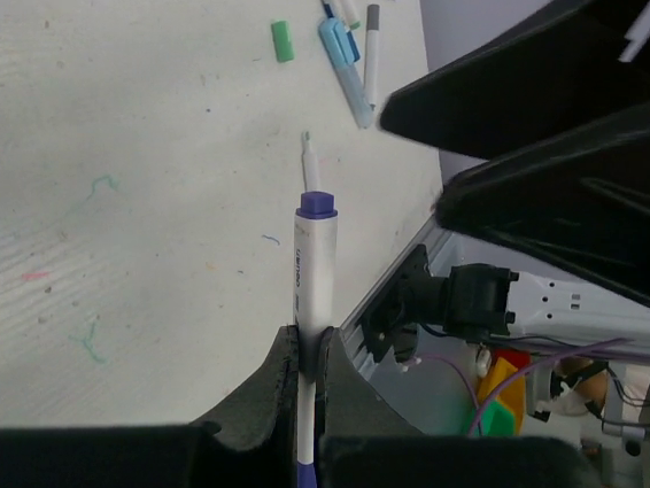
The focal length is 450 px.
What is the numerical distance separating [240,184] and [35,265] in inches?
6.19

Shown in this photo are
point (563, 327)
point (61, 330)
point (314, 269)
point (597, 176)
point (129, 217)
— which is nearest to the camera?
point (597, 176)

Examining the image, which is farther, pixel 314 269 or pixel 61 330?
pixel 61 330

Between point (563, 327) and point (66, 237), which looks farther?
point (563, 327)

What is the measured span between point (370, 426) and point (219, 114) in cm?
32.6

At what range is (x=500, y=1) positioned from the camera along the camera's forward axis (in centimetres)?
63.3

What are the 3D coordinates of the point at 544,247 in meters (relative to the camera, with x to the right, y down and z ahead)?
(0.060, 0.001, 0.120)

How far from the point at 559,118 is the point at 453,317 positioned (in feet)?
1.180

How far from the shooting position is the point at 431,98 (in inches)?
6.05

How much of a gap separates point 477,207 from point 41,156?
0.220 m

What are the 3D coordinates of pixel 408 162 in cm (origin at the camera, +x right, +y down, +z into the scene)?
(11.7, -11.4, 62.9)

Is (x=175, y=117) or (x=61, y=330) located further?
(x=175, y=117)

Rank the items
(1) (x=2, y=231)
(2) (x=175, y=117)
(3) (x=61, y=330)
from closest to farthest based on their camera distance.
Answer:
(1) (x=2, y=231) < (3) (x=61, y=330) < (2) (x=175, y=117)

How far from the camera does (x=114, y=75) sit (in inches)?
10.31

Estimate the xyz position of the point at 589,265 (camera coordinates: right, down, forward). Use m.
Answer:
(0.075, 0.006, 0.123)

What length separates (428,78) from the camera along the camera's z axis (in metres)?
0.150

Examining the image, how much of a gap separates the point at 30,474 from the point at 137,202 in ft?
0.870

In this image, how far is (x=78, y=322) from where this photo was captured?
0.247 metres

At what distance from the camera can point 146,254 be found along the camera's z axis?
0.925ft

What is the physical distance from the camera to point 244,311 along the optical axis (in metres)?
0.356

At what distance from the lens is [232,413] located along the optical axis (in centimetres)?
7.8

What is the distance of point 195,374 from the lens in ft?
1.037

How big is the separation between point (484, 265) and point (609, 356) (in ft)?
0.521
